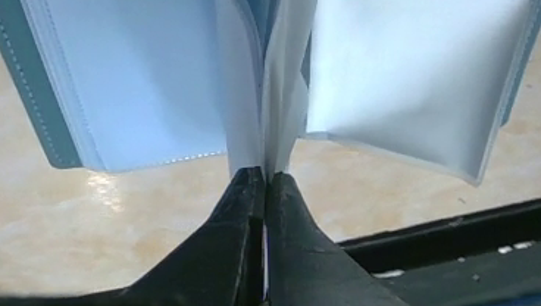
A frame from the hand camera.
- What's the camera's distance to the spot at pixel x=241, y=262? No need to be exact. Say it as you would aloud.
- ninety-one millimetres
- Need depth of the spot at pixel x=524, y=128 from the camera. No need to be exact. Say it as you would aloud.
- two hundred forty-eight millimetres
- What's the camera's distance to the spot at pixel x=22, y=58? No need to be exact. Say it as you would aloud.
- one hundred seventy-two millimetres
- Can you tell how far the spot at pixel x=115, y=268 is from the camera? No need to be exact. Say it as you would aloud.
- two hundred eighty-two millimetres
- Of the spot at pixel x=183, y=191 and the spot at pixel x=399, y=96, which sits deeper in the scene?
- the spot at pixel x=183, y=191
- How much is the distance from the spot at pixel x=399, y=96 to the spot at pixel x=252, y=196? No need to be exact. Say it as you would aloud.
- eighty-one millimetres
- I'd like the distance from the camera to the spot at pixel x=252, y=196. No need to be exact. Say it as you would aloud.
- one hundred twenty-four millimetres
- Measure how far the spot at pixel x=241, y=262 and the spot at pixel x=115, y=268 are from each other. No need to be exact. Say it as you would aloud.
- two hundred four millimetres
